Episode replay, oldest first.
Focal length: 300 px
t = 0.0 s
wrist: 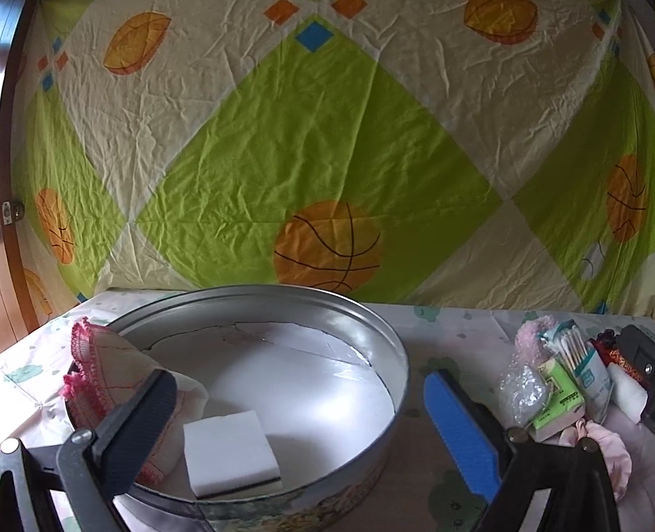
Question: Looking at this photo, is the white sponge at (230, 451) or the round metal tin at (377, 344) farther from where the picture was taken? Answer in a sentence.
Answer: The round metal tin is the more distant one.

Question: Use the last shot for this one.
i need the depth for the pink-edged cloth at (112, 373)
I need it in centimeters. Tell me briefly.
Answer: Close to 17.4 cm.

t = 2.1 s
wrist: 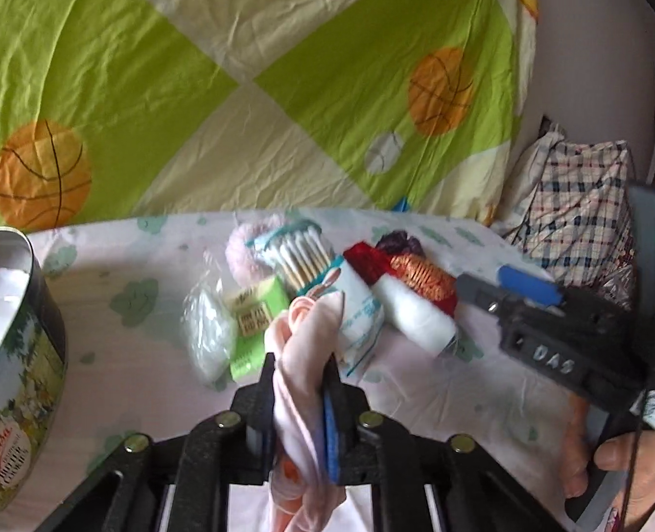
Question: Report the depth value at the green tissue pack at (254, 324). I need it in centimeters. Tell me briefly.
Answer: Roughly 17.5 cm.

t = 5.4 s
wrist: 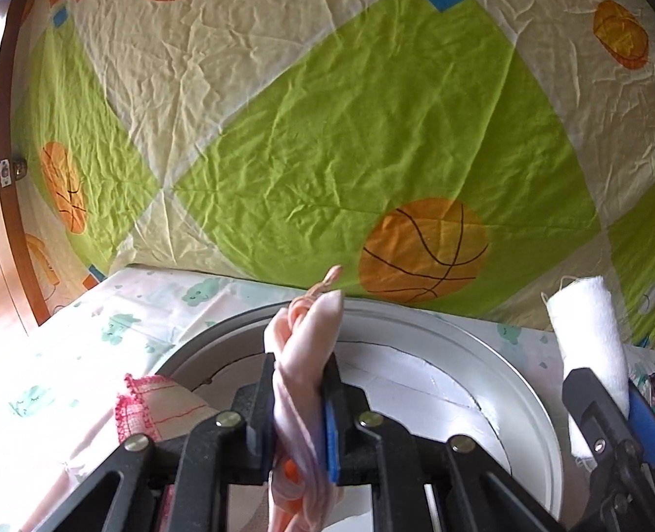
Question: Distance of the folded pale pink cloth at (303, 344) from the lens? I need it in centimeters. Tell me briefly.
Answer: Roughly 10.0 cm.

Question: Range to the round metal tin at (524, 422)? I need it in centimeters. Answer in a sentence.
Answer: That's 16.5 cm.

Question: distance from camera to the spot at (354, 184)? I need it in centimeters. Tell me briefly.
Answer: 29.5 cm.

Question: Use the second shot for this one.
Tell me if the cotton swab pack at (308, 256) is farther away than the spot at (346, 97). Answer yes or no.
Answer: No

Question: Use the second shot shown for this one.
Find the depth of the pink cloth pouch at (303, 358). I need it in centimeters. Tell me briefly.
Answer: Close to 9.5 cm.

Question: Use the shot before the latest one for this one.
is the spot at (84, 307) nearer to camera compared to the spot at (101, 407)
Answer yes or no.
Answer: No

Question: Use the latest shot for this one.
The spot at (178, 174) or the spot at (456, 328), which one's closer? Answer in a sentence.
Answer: It looks like the spot at (456, 328) is nearer.

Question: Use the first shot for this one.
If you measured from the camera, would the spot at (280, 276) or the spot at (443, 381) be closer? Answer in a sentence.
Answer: The closer one is the spot at (443, 381).

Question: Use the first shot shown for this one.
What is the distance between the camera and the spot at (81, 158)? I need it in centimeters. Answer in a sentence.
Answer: The camera is 37.5 cm from the spot at (81, 158).

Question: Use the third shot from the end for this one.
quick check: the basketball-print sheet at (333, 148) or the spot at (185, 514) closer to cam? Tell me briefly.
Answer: The spot at (185, 514).

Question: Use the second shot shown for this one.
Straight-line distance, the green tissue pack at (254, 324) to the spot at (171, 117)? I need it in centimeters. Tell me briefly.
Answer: ~25.2 cm

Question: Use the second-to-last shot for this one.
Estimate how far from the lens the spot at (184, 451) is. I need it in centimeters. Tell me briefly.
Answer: 5.7 cm, roughly.

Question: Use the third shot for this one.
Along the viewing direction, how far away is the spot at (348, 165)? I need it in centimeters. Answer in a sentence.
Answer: It's roughly 28.7 cm from the lens.

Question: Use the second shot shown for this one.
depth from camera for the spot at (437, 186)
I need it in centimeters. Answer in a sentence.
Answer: That's 49.5 cm.

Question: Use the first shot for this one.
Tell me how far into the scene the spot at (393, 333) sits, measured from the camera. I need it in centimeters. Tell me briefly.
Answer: Roughly 22.8 cm.

